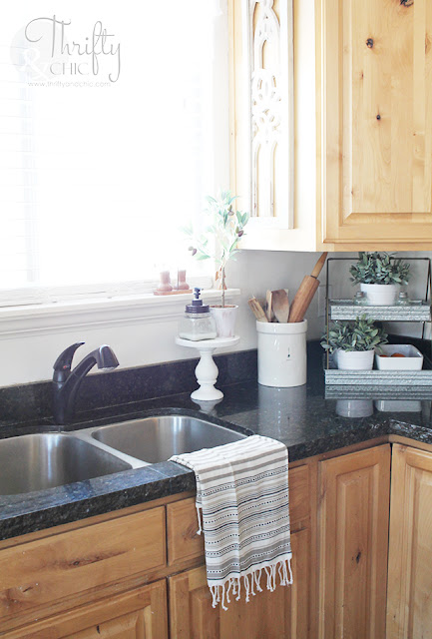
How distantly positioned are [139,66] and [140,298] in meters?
0.68

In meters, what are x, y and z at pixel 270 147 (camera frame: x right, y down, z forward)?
(0.16, -0.51, 2.07)

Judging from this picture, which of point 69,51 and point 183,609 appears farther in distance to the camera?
point 69,51

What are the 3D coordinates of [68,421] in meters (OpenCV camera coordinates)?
(-0.40, 0.27, 1.86)

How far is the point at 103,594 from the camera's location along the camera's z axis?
138 centimetres

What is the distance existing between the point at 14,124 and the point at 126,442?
91 cm

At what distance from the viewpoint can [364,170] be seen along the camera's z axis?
1.93m

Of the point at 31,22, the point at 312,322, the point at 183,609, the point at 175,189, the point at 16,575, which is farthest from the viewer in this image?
the point at 312,322

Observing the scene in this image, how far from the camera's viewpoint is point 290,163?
200 cm

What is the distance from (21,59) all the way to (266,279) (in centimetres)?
104

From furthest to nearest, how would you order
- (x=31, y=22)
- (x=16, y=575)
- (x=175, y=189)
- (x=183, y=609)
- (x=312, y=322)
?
(x=312, y=322), (x=175, y=189), (x=31, y=22), (x=183, y=609), (x=16, y=575)

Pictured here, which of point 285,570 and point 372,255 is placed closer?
point 285,570

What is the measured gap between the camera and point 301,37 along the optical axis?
1.94 meters

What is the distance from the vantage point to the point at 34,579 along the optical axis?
128 cm

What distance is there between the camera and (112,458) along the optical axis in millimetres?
1644

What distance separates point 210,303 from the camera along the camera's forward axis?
2238 millimetres

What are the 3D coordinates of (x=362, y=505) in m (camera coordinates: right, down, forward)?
(0.38, 0.49, 1.81)

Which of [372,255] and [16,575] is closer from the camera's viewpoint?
[16,575]

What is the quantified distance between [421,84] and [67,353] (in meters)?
1.22

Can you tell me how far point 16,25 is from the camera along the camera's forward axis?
182cm

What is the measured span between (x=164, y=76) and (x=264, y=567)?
1.43 metres

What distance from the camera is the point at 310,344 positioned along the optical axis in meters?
2.55

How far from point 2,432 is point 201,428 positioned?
53cm
